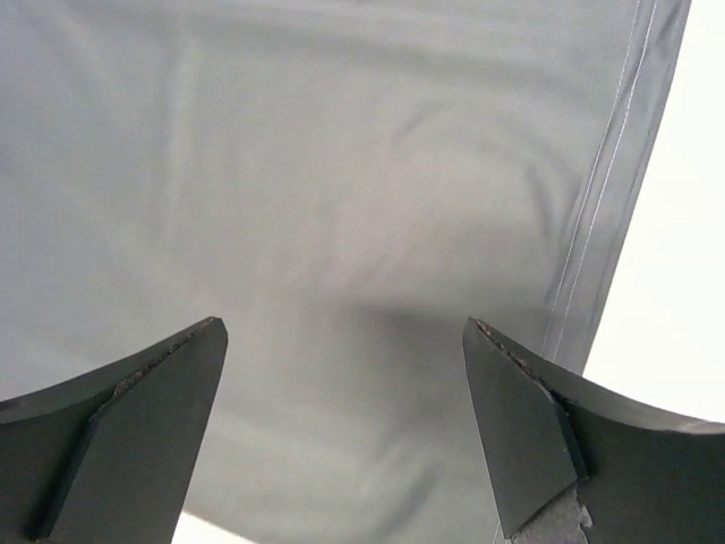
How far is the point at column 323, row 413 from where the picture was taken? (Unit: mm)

286 mm or so.

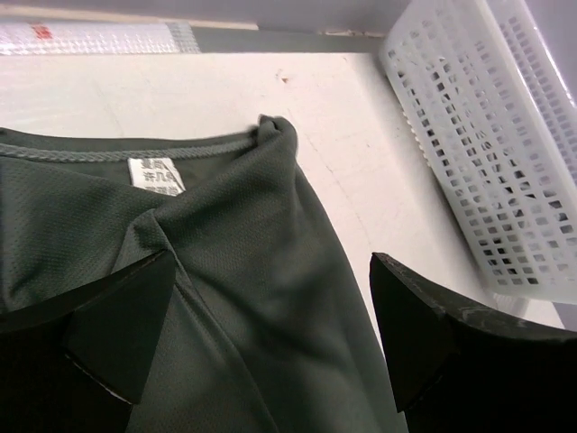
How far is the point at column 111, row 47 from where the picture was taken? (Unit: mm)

179 mm or so.

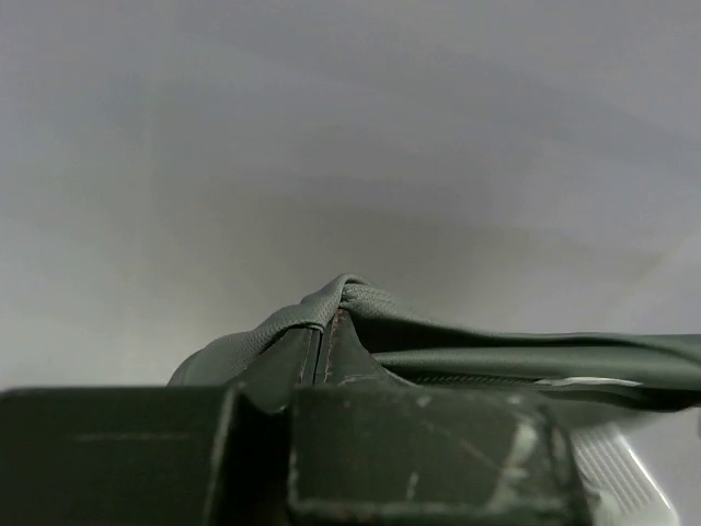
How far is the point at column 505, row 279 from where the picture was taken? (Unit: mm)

641 mm or so.

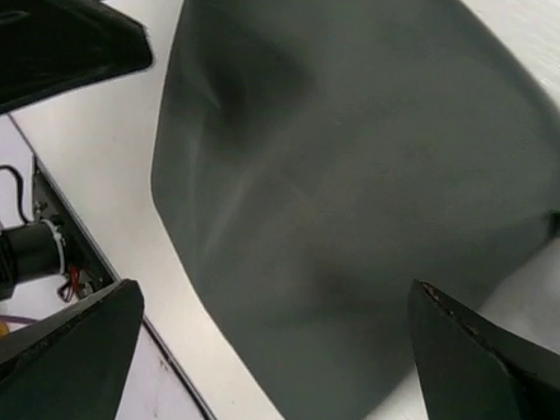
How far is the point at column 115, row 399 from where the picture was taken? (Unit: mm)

127 mm or so.

